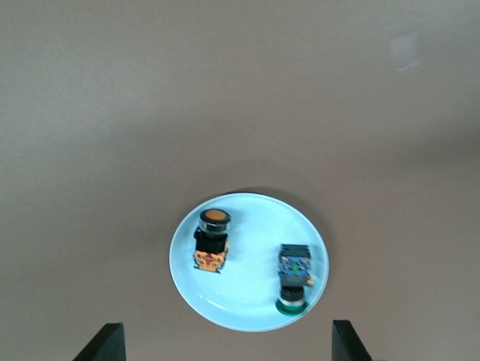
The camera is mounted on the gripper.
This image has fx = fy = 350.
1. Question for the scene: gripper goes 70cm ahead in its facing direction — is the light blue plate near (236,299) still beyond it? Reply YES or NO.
NO
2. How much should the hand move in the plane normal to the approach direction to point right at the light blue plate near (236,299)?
1.0cm left and 9.4cm down
